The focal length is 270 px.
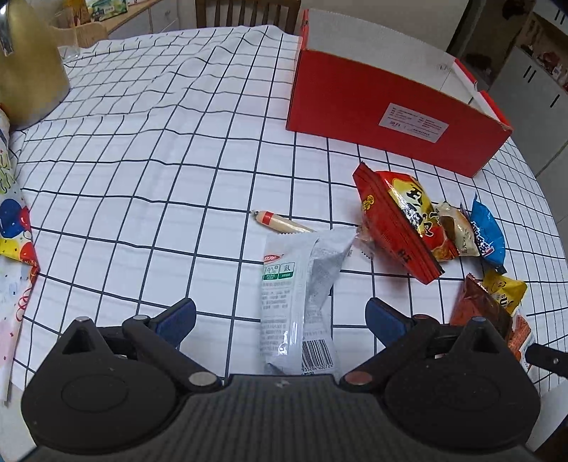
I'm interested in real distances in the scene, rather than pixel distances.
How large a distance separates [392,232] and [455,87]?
0.36m

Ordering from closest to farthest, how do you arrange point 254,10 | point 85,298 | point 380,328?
point 380,328 → point 85,298 → point 254,10

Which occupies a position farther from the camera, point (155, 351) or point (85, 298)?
point (85, 298)

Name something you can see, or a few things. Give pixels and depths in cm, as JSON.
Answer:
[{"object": "grey-white packet", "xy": [296, 302], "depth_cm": 16.3}, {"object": "yellow packet", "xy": [506, 291], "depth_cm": 19.6}, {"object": "checked tablecloth", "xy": [141, 170], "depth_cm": 24.6}, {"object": "red box", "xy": [390, 106], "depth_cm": 24.2}, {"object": "small sausage stick", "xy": [280, 221], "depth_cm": 22.9}, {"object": "blue bag", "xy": [486, 234], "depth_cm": 21.9}]

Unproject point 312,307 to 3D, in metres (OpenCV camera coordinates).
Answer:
(0.022, 0.050, 0.183)

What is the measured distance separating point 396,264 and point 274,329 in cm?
13.9

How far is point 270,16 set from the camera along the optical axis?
0.83 metres

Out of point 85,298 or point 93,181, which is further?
point 93,181

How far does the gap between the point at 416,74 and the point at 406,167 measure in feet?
0.78

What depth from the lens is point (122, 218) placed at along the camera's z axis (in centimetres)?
21.9

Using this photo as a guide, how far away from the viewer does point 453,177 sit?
0.31m

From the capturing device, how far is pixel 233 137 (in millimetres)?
283

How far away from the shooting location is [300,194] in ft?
0.84

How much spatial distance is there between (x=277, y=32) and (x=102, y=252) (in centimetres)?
53.3

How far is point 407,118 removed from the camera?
251 mm

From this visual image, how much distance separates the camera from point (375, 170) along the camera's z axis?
0.29m

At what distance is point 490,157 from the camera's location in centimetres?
27.0

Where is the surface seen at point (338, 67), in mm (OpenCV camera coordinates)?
(55, -160, 211)
